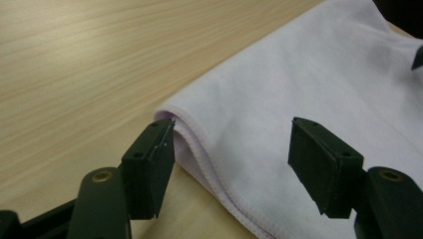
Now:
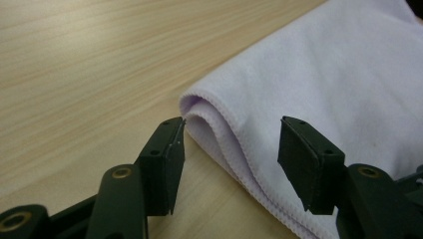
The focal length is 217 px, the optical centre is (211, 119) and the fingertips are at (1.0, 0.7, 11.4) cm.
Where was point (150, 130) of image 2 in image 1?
[126, 145]
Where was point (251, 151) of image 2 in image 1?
[221, 163]
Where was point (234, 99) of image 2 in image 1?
[205, 113]
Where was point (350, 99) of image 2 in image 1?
[324, 107]
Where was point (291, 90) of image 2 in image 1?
[265, 100]
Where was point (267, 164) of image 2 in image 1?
[238, 175]
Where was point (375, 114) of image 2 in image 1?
[349, 120]
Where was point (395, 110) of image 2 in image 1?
[368, 115]
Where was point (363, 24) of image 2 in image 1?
[340, 33]
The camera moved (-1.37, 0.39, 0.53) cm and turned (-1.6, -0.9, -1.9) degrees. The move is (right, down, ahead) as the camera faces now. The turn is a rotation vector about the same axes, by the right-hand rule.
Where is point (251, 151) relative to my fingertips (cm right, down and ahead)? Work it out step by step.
Match in image 1: (221, 163)
Lens distortion: small
Corrected for the turn = (221, 163) rotated by (1.6, 0.9, 1.9) degrees = (223, 157)
Disparity in x = 223 - 251 = -28 px
Pixels from centre = 223 - 211 = 12 px
Depth = (focal length · move right - pixels from centre · move ahead) / disparity = (217 · (-1.37) - 12 · 0.53) / (-28) = (-297.29 - 6.36) / (-28) = -303.65 / (-28) = 10.8 cm
Right of the camera = (x - centre x) · depth / focal length = (251 - 211) · 10.8 / 217 = 2.0 cm
Down from the camera = (y - centre y) · depth / focal length = (151 - 119) · 10.8 / 217 = 1.6 cm
From the fingertips = (right, down, depth) - fingertips = (2.0, 1.6, 10.8) - (1.0, 0.7, 11.4) = (1.0, 0.9, -0.6) cm
Would closing now pinch that exact spot? yes
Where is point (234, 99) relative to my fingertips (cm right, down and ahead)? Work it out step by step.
Match in image 1: (205, 113)
Lens distortion: small
Corrected for the turn = (205, 113) rotated by (1.6, 0.9, 1.9) degrees = (209, 107)
Disparity in x = 209 - 234 = -25 px
Pixels from centre = 209 - 211 = -2 px
Depth = (focal length · move right - pixels from centre · move ahead) / disparity = (217 · (-1.37) - (-2) · 0.53) / (-25) = (-297.29 - (-1.06)) / (-25) = -296.23 / (-25) = 11.8 cm
Right of the camera = (x - centre x) · depth / focal length = (234 - 211) · 11.8 / 217 = 1.3 cm
Down from the camera = (y - centre y) · depth / focal length = (99 - 119) · 11.8 / 217 = -1.1 cm
From the fingertips = (right, down, depth) - fingertips = (1.3, -1.1, 11.8) - (1.0, 0.7, 11.4) = (0.3, -1.8, 0.4) cm
Would closing now pinch that exact spot? maybe
